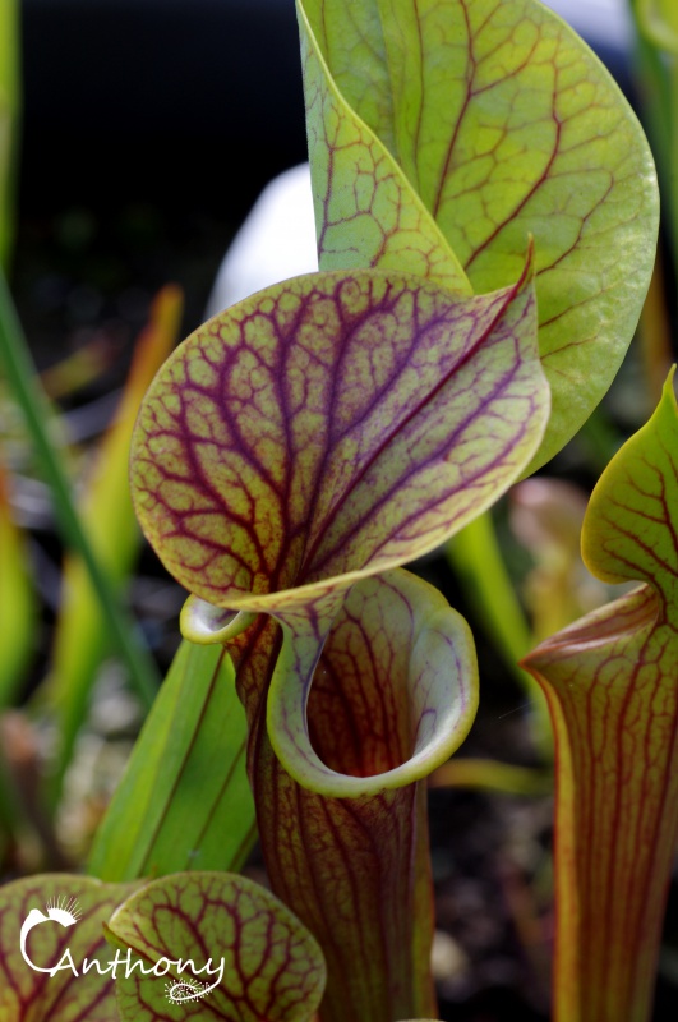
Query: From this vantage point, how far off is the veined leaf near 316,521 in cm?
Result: 28.9 centimetres
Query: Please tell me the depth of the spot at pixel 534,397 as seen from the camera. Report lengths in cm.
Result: 26.4 centimetres
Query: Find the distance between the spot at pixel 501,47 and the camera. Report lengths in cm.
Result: 29.6 centimetres
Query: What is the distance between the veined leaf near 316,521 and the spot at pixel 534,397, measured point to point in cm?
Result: 4.8 centimetres
